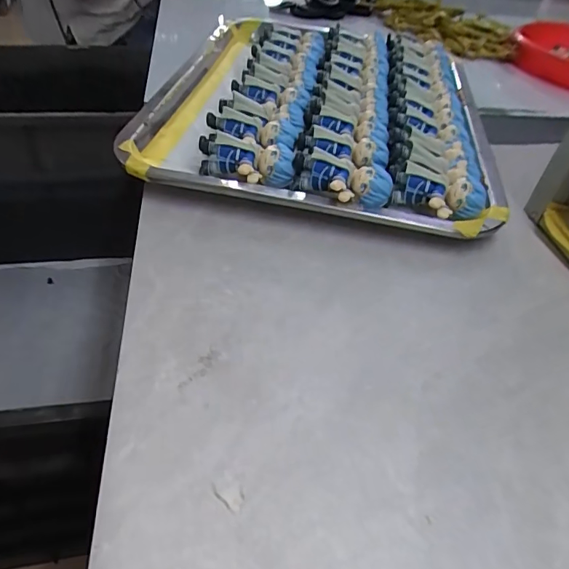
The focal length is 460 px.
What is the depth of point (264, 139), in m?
0.39
